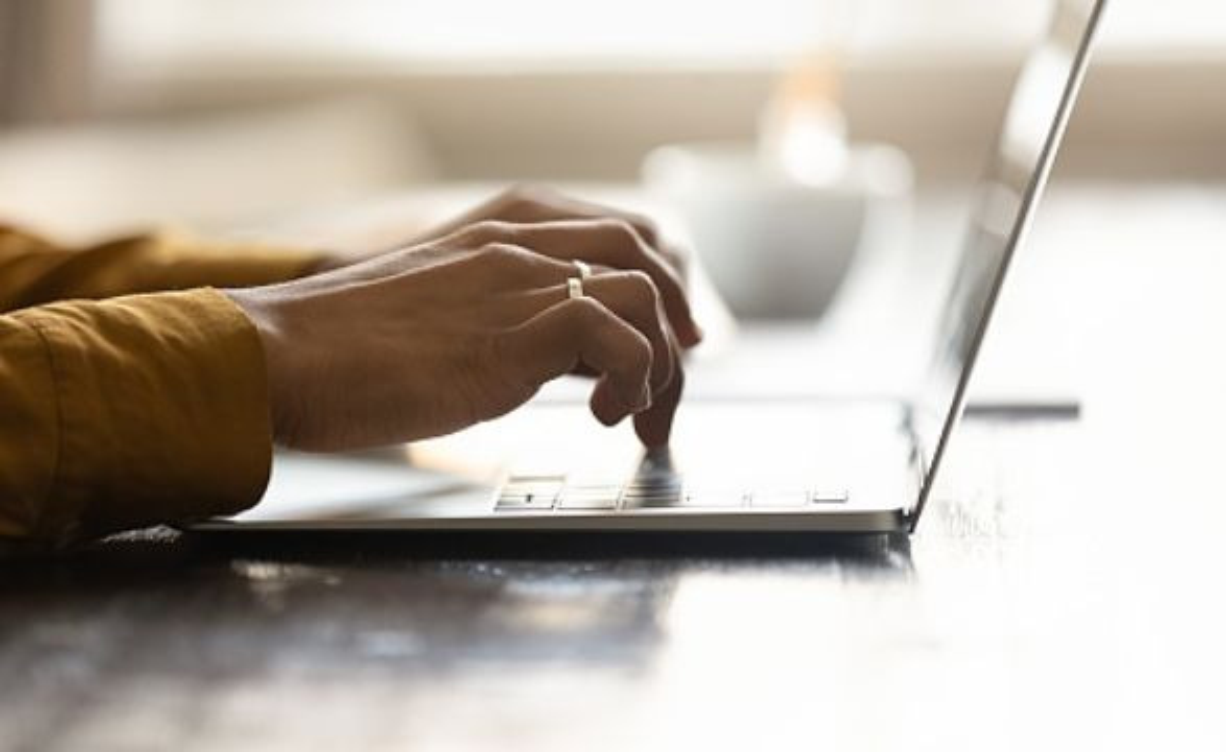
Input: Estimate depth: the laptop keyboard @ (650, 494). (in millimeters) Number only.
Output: 961
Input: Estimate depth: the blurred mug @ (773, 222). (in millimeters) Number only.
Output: 1524
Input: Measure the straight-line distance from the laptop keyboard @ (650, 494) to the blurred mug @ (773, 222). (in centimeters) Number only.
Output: 57.6
